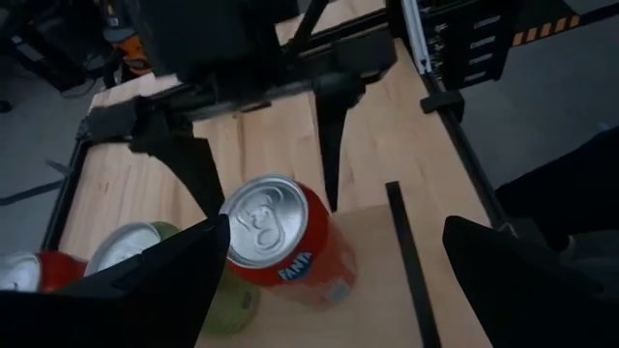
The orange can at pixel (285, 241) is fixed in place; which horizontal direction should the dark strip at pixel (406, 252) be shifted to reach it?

Left

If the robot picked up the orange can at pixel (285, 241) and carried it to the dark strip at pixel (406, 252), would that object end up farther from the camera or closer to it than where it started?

Farther

